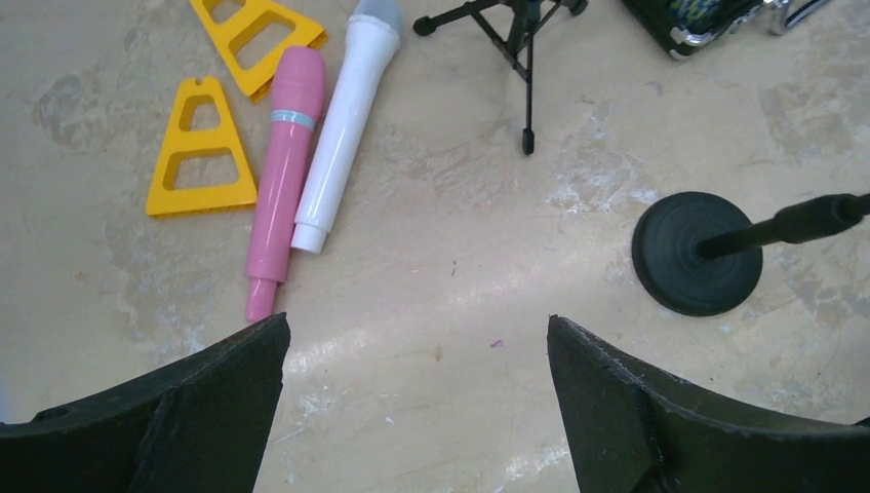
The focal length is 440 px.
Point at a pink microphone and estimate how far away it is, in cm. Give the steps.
Pixel: (300, 74)
Endpoints: (259, 181), (302, 187)
Size in pixels = sqrt((302 - 259)**2 + (187 - 181)**2) = 43 px
Actual size ~ 3.4 cm
Distance = focal length * actual size / size in pixels = 440 * 3.4 / 43 = 34.8 cm
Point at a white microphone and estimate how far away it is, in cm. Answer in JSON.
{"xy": [376, 23], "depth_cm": 37.3}
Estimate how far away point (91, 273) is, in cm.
37.6
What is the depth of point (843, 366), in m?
0.373
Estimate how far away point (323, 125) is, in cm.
37.6
